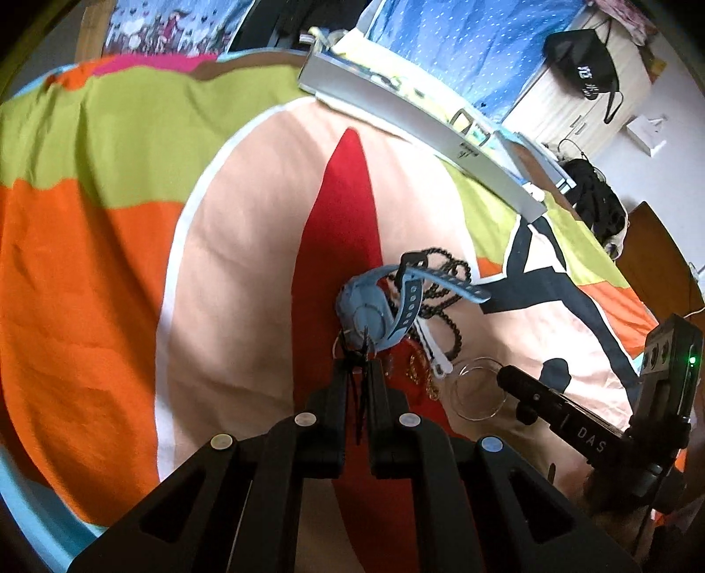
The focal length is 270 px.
Which is farther from the spot the photo was taken from, the spot at pixel <383, 151> or the spot at pixel <283, 213>?
Answer: the spot at pixel <383, 151>
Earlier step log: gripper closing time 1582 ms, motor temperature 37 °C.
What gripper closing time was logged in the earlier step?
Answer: The logged gripper closing time was 1582 ms.
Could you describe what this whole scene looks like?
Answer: A black gripper reaches over a colorful fabric with green, orange, red and peach areas, where a small pile of accessories lies, including a blue watch, dark beads and thin rings. Behind it are an open whitish box and a shiny blue star-patterned material. Dark bags and a light wooden cabinet can be seen toward the upper right.
Along the viewing direction, how far away is the spot at pixel <241, 144>?
Answer: 156 millimetres
What's the distance from my viewpoint to the spot at pixel <567, 362>?
Answer: 301 millimetres
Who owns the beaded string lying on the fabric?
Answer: Can't tell from the photo.
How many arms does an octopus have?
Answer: An octopus has eight arms.
How much more depth does the spot at pixel <416, 248> have than the blue watch at <368, 313>?
Answer: 53 millimetres
